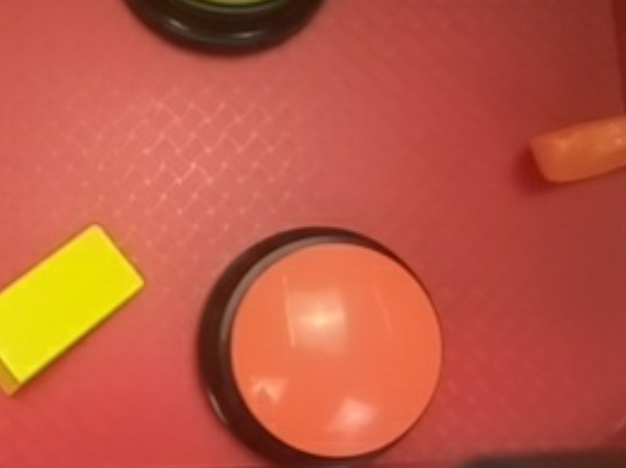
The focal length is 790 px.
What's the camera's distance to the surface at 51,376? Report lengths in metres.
0.273 metres
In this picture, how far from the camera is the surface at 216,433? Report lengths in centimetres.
28.4 centimetres
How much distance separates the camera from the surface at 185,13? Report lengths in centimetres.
28.8 centimetres
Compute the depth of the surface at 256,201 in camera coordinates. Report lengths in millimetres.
302 millimetres
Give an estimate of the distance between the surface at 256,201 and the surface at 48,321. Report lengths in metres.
0.091 metres
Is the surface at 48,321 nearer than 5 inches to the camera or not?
nope
